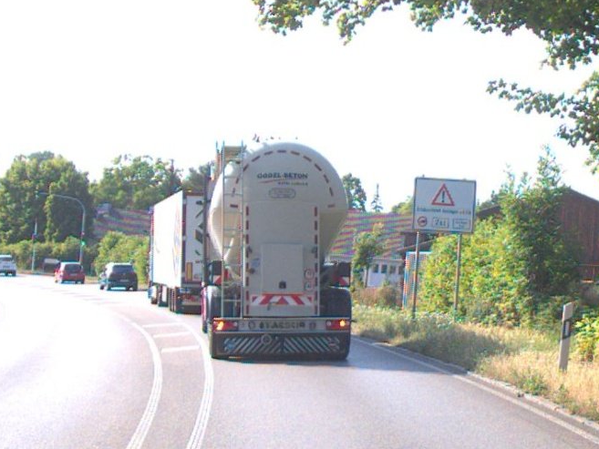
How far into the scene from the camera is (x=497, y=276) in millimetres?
37555

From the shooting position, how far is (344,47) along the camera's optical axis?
75.4 ft

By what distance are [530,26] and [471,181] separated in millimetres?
14593

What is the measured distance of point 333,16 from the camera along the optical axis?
22614mm

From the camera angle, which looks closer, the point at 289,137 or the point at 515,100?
the point at 515,100

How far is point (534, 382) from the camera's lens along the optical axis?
18.9 m

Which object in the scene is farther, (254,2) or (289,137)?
(289,137)

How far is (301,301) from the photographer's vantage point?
1014 inches

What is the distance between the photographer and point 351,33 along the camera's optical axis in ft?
75.5

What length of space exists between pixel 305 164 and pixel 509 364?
662 cm

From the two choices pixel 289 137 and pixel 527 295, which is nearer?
pixel 289 137

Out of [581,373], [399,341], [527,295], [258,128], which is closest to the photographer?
[581,373]

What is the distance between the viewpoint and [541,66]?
2427 cm

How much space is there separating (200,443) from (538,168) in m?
22.6

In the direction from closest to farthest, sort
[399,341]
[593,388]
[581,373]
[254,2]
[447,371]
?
[593,388] → [581,373] → [254,2] → [447,371] → [399,341]

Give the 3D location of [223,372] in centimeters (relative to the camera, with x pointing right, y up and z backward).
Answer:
(-119, -222, -2329)

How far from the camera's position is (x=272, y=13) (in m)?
19.9

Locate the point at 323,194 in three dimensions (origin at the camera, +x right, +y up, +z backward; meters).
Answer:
(0.42, 0.50, -26.18)

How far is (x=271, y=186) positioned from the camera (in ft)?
85.7

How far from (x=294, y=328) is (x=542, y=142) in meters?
11.8

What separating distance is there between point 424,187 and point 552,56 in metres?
11.3

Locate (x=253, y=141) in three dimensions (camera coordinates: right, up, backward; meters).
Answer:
(-0.82, 1.40, -26.21)

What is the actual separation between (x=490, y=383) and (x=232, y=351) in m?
6.38
